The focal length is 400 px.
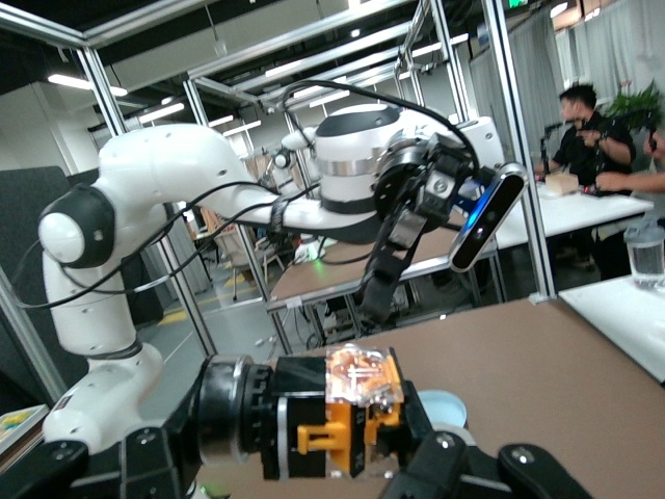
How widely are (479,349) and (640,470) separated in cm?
48.0

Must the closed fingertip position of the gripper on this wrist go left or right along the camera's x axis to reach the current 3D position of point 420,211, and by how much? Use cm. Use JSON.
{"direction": "right", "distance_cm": 8.3}

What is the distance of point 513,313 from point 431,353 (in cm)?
30.8

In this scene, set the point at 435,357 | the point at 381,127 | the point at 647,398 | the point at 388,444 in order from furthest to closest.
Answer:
the point at 435,357 > the point at 647,398 > the point at 381,127 > the point at 388,444

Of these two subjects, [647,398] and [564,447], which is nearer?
[564,447]

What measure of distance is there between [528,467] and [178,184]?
0.517 m

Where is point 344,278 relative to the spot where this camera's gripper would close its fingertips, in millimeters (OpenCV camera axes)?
(61, 81, 1960)

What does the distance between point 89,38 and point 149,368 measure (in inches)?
40.95

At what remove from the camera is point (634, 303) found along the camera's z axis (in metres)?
1.107

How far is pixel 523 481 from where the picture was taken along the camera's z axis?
0.094m

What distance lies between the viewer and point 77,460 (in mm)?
104

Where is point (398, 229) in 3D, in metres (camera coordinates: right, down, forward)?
(0.058, -0.020, 0.368)

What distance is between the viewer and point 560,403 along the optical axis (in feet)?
2.770

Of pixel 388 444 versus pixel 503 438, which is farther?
pixel 503 438

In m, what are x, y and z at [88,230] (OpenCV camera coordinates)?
(-0.321, -0.028, 0.520)

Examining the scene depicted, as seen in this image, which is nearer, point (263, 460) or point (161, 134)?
point (263, 460)

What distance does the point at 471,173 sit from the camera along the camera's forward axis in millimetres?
334

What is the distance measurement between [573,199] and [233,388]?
8.498ft

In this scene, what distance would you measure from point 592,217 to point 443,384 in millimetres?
1397

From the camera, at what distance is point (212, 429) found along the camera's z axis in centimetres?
12.1

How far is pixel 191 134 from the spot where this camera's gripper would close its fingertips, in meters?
0.454

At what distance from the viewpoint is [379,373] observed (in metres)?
0.134

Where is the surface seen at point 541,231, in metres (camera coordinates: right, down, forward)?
(0.637, -0.062, 1.231)

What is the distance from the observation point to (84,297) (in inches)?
23.48

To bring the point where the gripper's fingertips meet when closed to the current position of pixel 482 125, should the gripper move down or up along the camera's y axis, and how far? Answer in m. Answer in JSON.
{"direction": "up", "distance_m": 0.182}

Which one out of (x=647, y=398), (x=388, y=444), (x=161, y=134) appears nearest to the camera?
(x=388, y=444)

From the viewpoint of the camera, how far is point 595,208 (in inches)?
79.04
